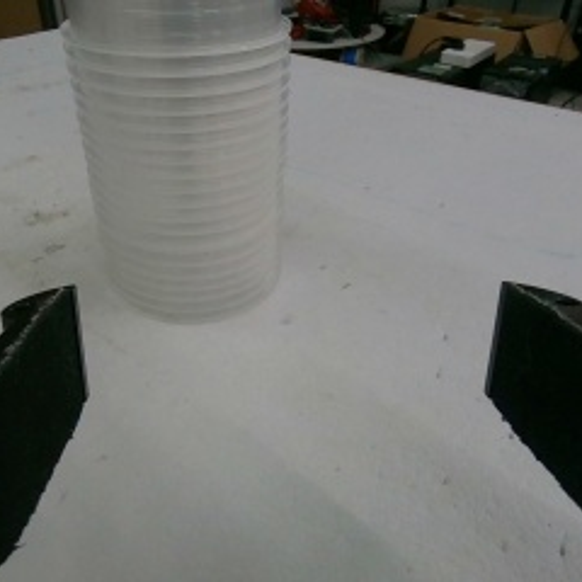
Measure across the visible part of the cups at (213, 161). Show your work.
True size ≈ 6.5 cm
Endpoints: (88, 161), (284, 161)
Size in the image = 284 − 88 = 196 px
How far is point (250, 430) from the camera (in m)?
0.15
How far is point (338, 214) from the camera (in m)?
0.25
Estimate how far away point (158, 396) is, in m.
0.17
